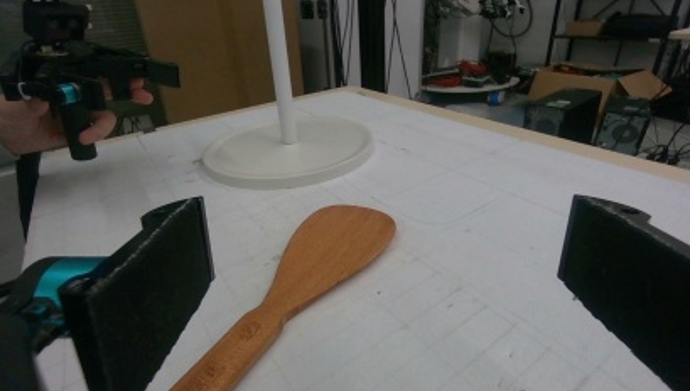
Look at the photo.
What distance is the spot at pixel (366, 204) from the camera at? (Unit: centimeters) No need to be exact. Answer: 33 cm.
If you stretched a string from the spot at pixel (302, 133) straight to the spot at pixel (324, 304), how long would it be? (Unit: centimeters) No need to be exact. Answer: 30 cm.
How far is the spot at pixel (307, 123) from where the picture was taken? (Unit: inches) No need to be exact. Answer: 21 in.
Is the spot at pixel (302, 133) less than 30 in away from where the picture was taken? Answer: Yes.
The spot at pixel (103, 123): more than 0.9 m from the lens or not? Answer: No.
